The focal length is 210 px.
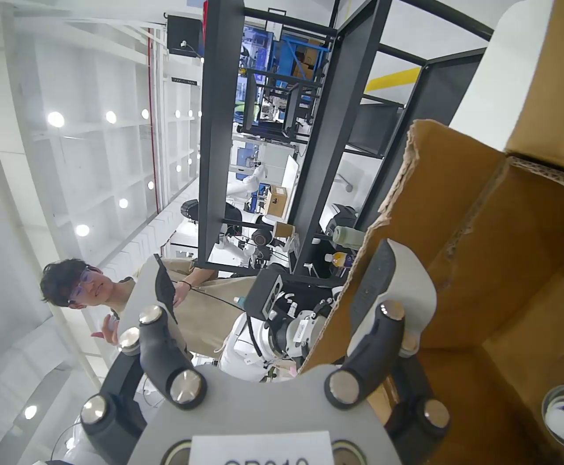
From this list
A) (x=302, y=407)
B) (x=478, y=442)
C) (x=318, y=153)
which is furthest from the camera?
(x=318, y=153)

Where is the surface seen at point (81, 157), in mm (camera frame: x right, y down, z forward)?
(-3595, -1356, 3766)

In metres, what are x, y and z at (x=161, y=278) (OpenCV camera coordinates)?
(-0.053, 0.022, 0.098)

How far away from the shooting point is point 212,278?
0.847 metres

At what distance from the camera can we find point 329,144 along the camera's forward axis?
1.849 feet

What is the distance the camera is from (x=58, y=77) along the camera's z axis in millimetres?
2981

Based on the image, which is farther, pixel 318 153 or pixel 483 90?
pixel 318 153

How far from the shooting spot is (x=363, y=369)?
6.3 cm

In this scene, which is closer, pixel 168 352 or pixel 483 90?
pixel 168 352

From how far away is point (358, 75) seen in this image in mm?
448

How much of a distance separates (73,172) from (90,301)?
4.369 m

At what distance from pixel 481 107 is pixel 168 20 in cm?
353.5

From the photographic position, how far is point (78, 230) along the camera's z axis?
3.968 meters

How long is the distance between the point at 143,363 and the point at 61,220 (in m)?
5.148

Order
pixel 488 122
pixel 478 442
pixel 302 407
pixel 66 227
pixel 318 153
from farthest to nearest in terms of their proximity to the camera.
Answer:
pixel 66 227 → pixel 318 153 → pixel 488 122 → pixel 478 442 → pixel 302 407

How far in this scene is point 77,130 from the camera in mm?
3554

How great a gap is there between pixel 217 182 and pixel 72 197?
474.5 cm

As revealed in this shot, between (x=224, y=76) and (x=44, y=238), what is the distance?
4564mm

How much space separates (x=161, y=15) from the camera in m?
2.347

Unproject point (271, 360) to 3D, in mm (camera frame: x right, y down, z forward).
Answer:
(-9, 225, 368)

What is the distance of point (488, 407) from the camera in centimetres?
19.4

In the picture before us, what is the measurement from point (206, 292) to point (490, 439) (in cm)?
77.3
